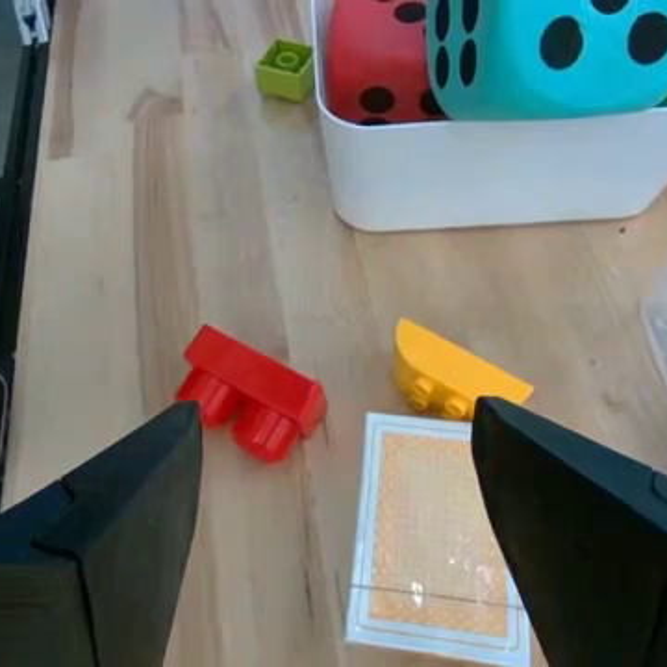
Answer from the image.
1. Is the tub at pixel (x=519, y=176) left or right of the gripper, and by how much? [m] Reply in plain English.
Relative to the jaws, the side-to-side position of the tub at pixel (x=519, y=176) is 0.098 m right.
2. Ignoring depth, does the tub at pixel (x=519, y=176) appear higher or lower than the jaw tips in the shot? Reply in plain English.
The tub at pixel (x=519, y=176) is higher in the shot.
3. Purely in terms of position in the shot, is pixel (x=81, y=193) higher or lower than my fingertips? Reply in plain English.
In the shot, pixel (x=81, y=193) appears higher than the fingertips.
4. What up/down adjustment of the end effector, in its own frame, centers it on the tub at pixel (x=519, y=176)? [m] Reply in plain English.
To bring the jaws onto the tub at pixel (x=519, y=176) vertically in the wrist view, the gripper should travel 0.022 m up.
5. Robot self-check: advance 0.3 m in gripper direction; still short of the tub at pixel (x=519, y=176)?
No.
